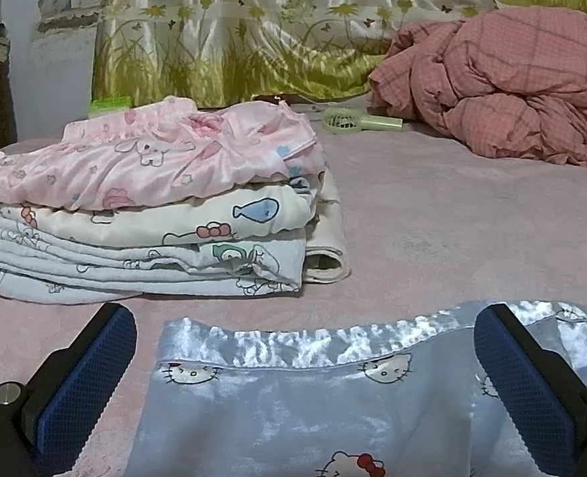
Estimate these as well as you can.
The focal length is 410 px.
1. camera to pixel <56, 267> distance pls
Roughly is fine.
27 centimetres
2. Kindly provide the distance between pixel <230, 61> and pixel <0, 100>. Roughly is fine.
88 centimetres
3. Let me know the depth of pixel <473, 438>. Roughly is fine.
16 centimetres
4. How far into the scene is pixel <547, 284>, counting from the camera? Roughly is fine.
30 centimetres
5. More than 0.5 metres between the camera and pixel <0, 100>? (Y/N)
Y
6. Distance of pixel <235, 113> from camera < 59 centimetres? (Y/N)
Y
